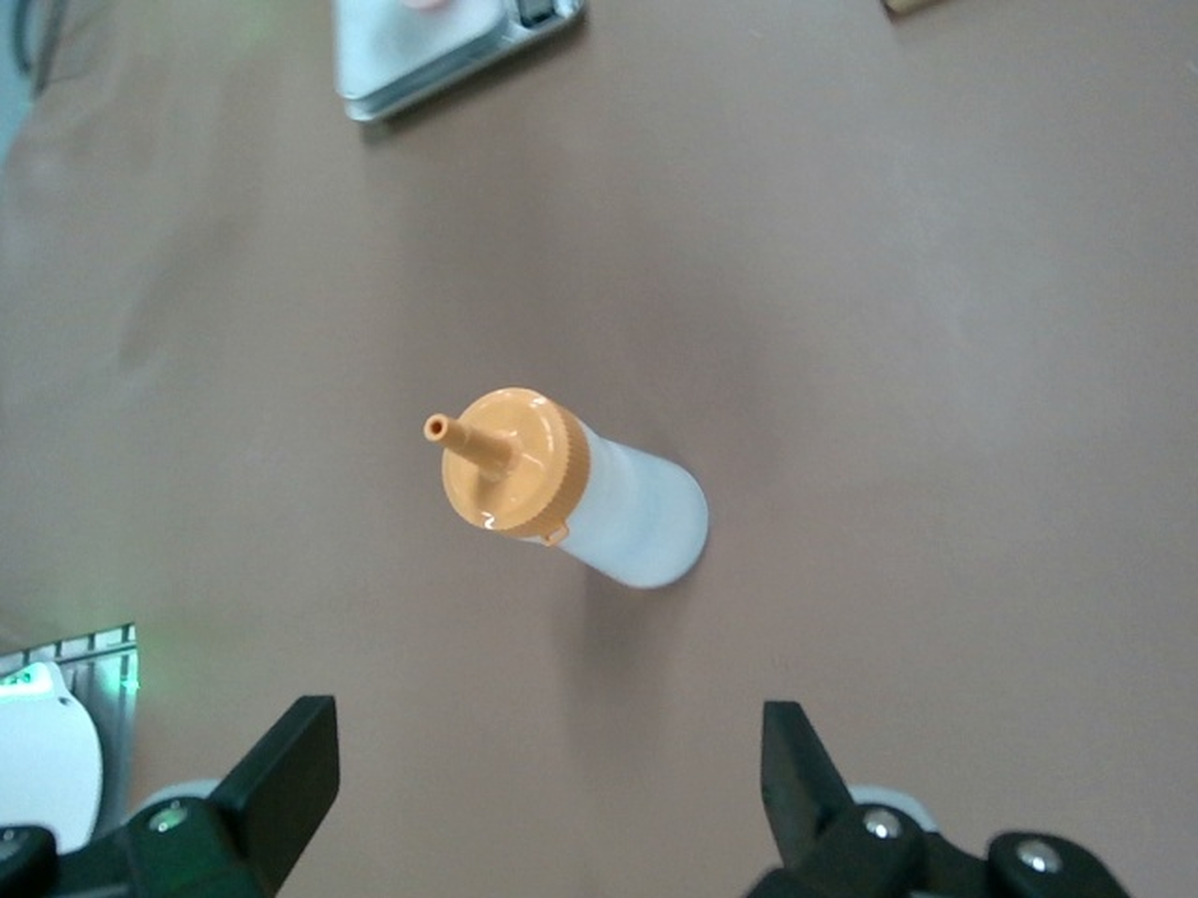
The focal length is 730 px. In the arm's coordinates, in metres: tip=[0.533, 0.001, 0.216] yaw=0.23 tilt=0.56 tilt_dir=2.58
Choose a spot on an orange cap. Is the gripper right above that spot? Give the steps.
Orange cap: at (517, 457)
Spot straight below the gripper: (756, 679)
Error right in the picture ≈ -0.044 m
Error up in the picture ≈ 0.079 m
Picture right, in the arm's axes = (cos(yaw), sin(yaw)) = (cos(0.23), sin(0.23)) = (0.974, 0.228)
Picture up, in the arm's axes = (-sin(yaw), cos(yaw)) = (-0.228, 0.974)
Move = error right × picture right + error up × picture up = -0.044 × (0.974, 0.228) + 0.079 × (-0.228, 0.974) = (-0.061, 0.067) m
Goal = tip + move = (0.533, 0.001) + (-0.061, 0.067) = (0.472, 0.068) m
Distance to move = √((-0.061)² + 0.067²) = 0.091 m
Lined up (within 0.02 m)? 0.091 ≥ 0.02, so no
